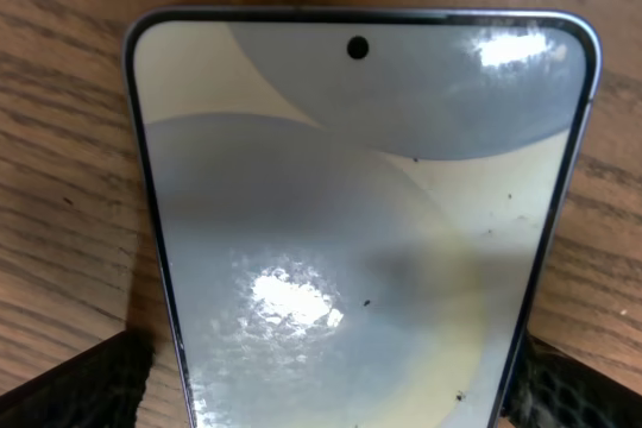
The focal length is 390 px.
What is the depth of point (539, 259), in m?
0.08
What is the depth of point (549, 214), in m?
0.07
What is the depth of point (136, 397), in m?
0.09
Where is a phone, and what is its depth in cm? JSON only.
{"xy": [359, 134], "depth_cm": 6.9}
